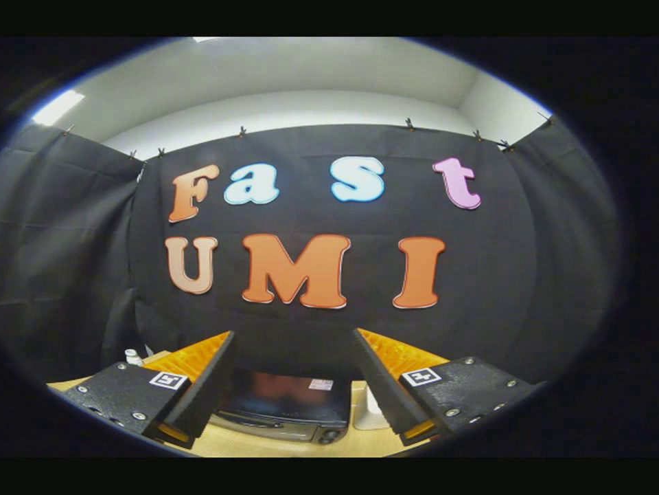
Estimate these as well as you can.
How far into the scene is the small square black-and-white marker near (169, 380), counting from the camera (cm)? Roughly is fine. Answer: 6
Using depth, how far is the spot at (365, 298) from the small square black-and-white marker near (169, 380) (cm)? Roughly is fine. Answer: 74
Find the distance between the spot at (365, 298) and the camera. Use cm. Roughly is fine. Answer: 76
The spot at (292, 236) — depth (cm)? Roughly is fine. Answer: 80
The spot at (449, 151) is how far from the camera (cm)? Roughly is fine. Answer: 77
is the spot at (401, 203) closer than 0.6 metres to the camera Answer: no
